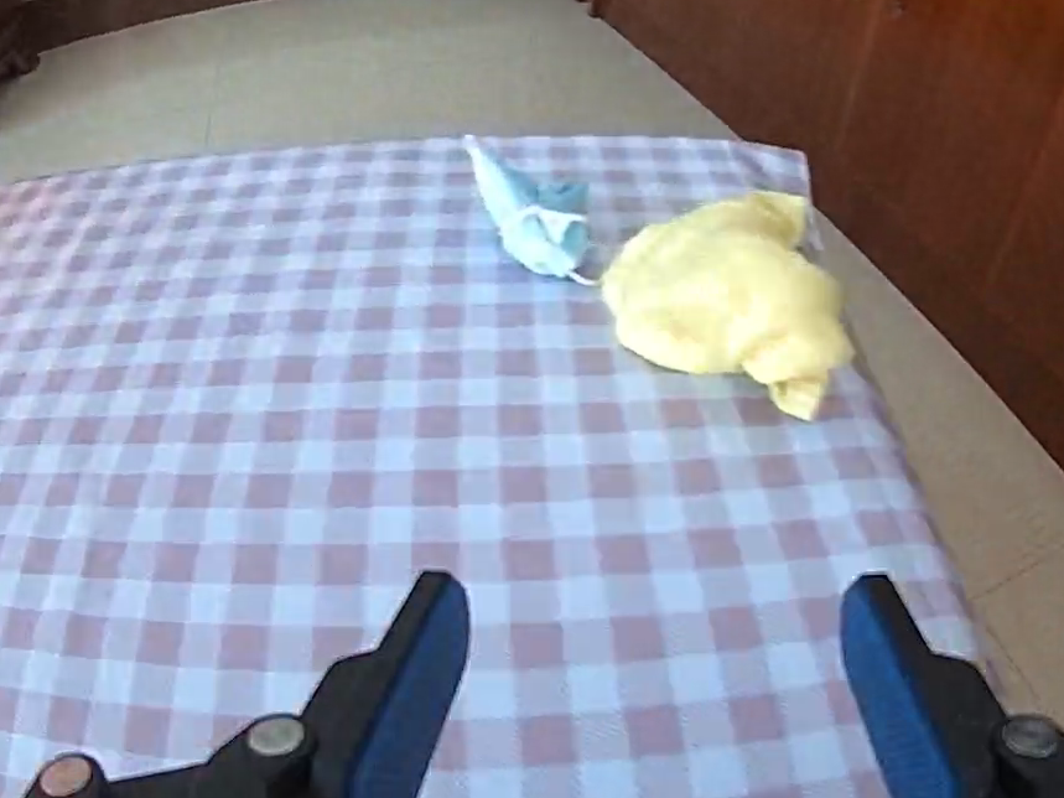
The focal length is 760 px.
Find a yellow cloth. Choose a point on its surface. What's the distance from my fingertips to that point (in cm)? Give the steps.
Where the fingertips would meet: pixel (644, 591), depth ~ 13.1 cm
Yellow cloth: pixel (706, 291), depth ~ 26.2 cm
Ahead = object depth - fingertip depth = 26.2 - 13.1 = 13.1 cm
Right of the fingertips ~ 2.1 cm
Down from the fingertips ~ -7.1 cm
Distance = sqrt(ahead**2 + right**2 + down**2) = sqrt(13.1**2 + 2.1**2 + (-7.1)**2) = 15.0 cm
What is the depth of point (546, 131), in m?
1.437
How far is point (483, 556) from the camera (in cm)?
22.4
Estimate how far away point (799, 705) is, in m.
0.199
